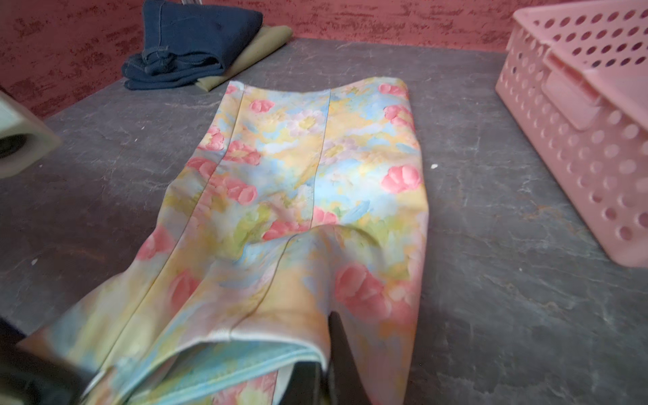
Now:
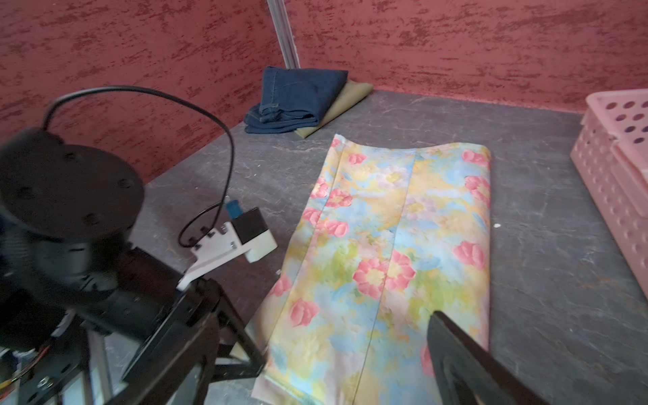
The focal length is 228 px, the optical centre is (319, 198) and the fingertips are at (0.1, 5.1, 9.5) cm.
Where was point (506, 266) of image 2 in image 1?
[447, 210]
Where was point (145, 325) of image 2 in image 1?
out of view
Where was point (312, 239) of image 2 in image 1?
[202, 195]
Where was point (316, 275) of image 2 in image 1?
[210, 245]
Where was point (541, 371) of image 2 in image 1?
[497, 327]
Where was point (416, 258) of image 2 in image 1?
[344, 212]
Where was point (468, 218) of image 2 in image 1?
[393, 150]
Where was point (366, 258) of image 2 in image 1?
[281, 220]
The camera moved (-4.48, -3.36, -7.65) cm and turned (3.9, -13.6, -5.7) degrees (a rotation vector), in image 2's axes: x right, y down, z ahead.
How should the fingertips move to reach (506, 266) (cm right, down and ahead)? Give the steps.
Same point in image 1: (447, 210)
Lens distortion: small
With the camera's turn undone = (447, 210) rotated by (-3.9, 13.6, 5.7) degrees = (529, 248)
Shift in x = 529 - 506 = 23 px
Pixels from centre = 529 - 319 = 210 px
Depth = (focal length × move right - pixels from centre × move ahead) / shift = (228 × (-4.48) - 210 × (-7.65)) / 23 = (-1021.44 - (-1606.5)) / 23 = 585.06 / 23 = 25.4 cm
Right of the camera ≈ 20.9 cm
Down from the camera ≈ 7.1 cm
Offset = (right, down, depth) - fingertips = (20.9, 7.1, 25.4) - (0.1, 5.1, 9.5) = (20.8, 2.0, 15.9) cm
Between the fingers? no
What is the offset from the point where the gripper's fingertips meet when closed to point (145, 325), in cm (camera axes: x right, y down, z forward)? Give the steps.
Same point in image 1: out of view, so can't triangulate
Depth ≈ 17.5 cm
Right of the camera ≈ -13.5 cm
Down from the camera ≈ 9.2 cm
Offset = (right, down, depth) - fingertips = (-13.5, 9.2, 17.5) - (0.1, 5.1, 9.5) = (-13.6, 4.1, 8.0) cm
Between the fingers? no
